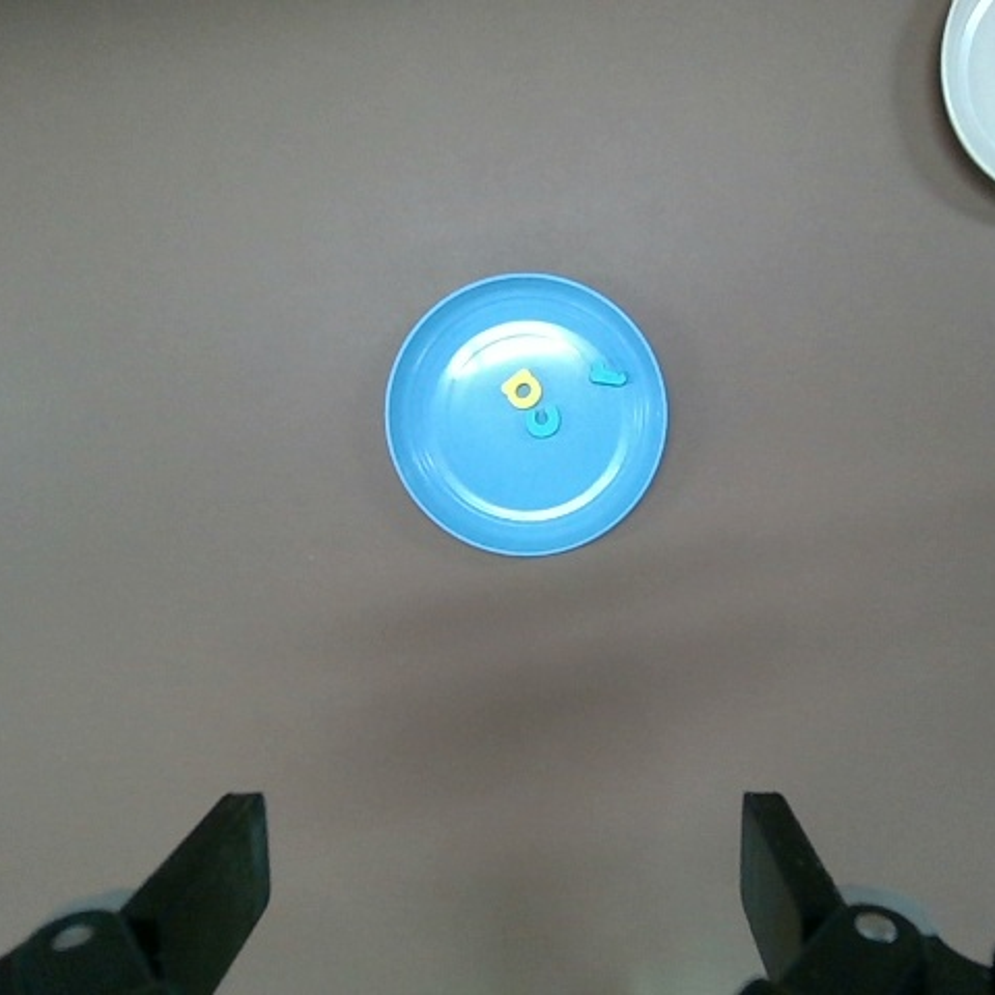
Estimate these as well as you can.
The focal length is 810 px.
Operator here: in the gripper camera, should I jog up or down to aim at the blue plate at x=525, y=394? up
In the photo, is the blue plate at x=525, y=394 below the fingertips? no
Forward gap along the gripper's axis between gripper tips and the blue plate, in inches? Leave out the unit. 16.6
